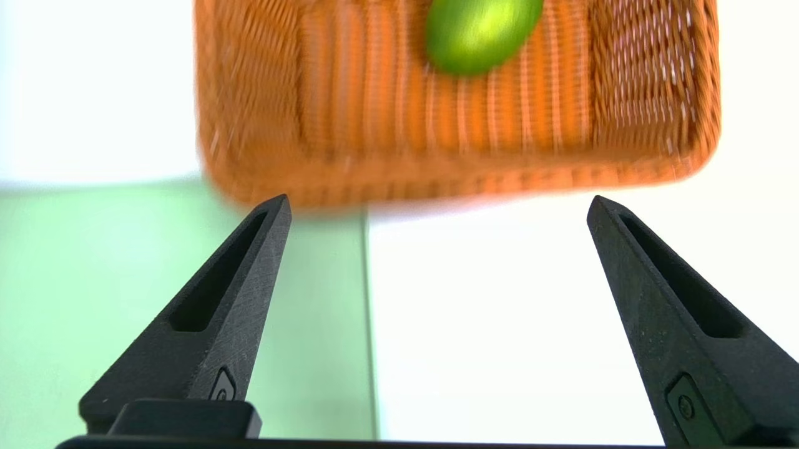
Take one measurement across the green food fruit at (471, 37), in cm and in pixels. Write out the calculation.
Physical size: about 7.4 cm
Edge pixels: (426, 37), (527, 37)
Size in the image = 527 - 426 = 101 px
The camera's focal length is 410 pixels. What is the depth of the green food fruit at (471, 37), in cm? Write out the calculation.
Distance = focal length * physical size / size in the image = 410 * 7.4 / 101 = 30.0 cm
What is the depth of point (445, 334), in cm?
31.0
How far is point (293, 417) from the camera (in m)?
0.31
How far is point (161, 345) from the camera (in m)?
0.07
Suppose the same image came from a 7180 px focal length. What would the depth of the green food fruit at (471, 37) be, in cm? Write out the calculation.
Distance = focal length * physical size / size in the image = 7180 * 7.4 / 101 = 526.1 cm
